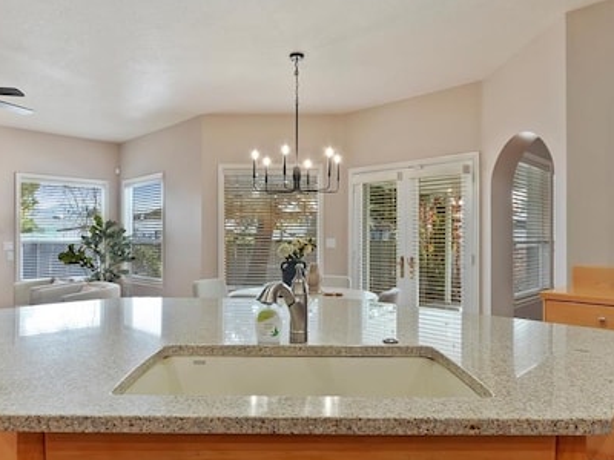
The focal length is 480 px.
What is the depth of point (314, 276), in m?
3.924
